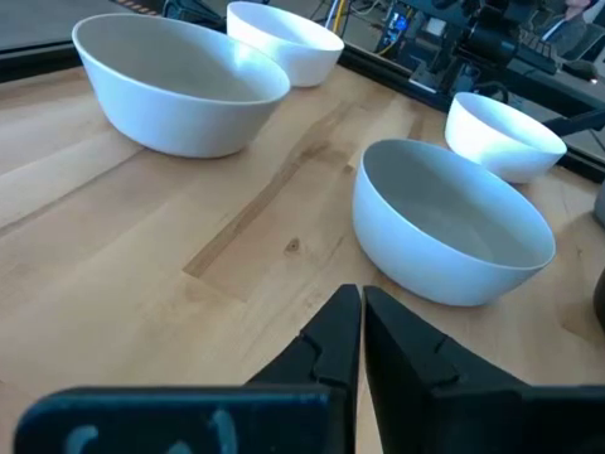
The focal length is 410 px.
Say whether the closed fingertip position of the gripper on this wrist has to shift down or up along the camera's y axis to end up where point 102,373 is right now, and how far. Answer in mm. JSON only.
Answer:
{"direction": "down", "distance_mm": 47}

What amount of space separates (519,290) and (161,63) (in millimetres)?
416

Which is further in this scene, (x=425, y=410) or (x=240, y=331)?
(x=240, y=331)

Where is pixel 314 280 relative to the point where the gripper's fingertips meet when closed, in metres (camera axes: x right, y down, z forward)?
(-0.007, 0.017, 0.175)

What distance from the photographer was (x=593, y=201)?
0.557m

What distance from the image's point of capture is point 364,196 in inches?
12.09

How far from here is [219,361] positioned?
21.4 centimetres

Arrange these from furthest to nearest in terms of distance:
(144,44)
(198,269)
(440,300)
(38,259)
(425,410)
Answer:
(144,44) → (440,300) → (198,269) → (38,259) → (425,410)

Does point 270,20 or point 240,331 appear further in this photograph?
point 270,20

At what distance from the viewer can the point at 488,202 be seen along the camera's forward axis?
0.379 m

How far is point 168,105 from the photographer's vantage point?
31.1cm

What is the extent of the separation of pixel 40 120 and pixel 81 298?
0.188 meters

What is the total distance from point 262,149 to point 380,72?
41.3 centimetres

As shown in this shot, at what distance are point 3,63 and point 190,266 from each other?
27.6 centimetres

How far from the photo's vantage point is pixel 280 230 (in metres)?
0.312

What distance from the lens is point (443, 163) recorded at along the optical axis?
0.392 m

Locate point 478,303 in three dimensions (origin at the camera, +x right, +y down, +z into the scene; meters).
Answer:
(0.135, 0.058, 0.304)

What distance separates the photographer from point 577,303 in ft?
1.204

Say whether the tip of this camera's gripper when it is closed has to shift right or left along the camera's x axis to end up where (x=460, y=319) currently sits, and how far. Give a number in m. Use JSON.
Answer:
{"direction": "right", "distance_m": 0.106}

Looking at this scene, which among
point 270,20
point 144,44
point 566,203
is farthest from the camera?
point 270,20

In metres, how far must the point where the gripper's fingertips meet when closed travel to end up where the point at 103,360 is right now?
0.141

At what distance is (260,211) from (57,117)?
0.589 ft

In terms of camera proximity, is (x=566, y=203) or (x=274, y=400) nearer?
(x=274, y=400)

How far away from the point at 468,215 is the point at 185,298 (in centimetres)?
27.6

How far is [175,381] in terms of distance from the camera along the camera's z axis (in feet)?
0.654

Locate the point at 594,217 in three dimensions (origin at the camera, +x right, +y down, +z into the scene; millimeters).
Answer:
(393, -13, 525)

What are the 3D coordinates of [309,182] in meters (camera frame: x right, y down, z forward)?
(0.007, -0.041, 0.373)
